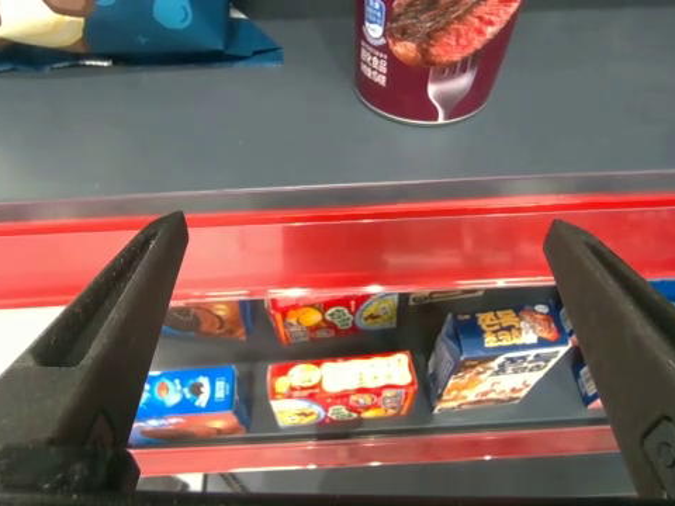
Prompt: what depth is pixel (656,235) at
Response: About 20.2 centimetres

Prompt: Depth estimate for pixel (620,131), please.
Response: About 21.4 centimetres

Prompt: What distance separates pixel (307,274) from the camera?
Response: About 20.5 centimetres

Prompt: Please tell me the depth of pixel (603,55) as seen from the camera.
Response: About 24.7 centimetres

Prompt: In terms of distance to the camera, which is greater: pixel (661,111) or pixel (279,221)?
Response: Pixel (661,111)

Prompt: Tell me how far into the scene pixel (348,170) sits, measured from the camera.
Response: About 19.9 centimetres

